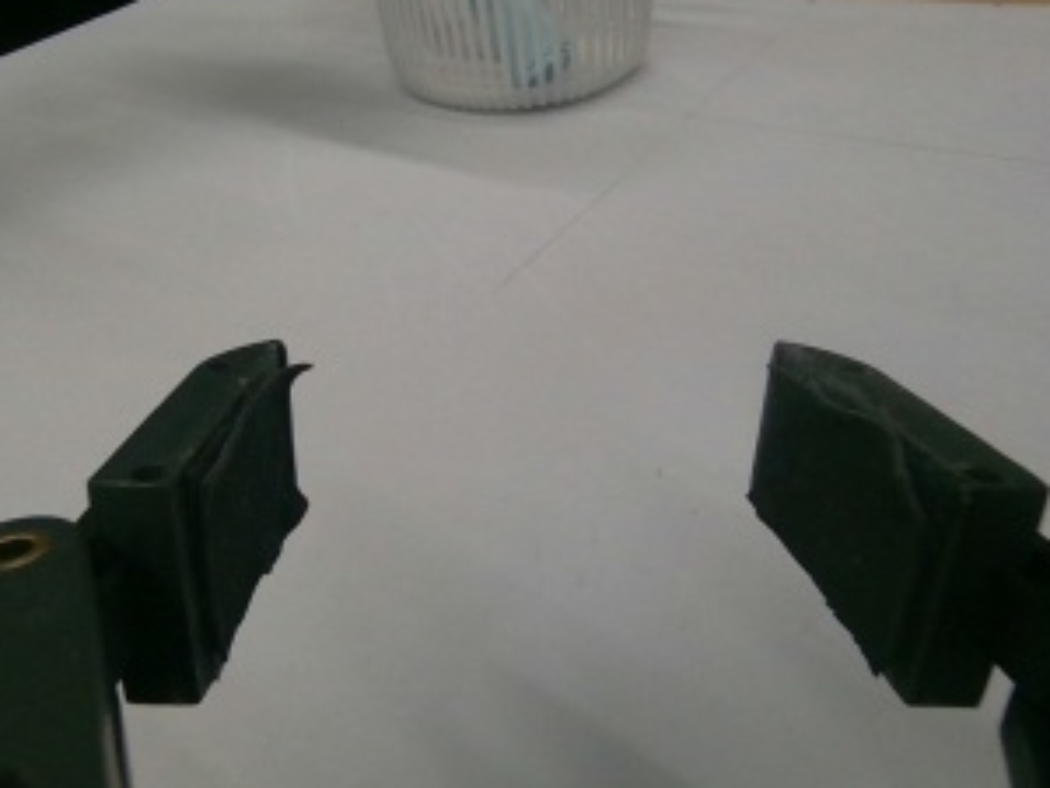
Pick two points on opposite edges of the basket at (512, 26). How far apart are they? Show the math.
Physical size ~ 11.8 cm
Edges: (383, 33), (649, 33)
Size in pixels = 649 - 383 = 266 px
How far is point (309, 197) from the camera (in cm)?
30.1
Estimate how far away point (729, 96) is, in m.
0.313
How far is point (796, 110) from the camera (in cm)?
29.5
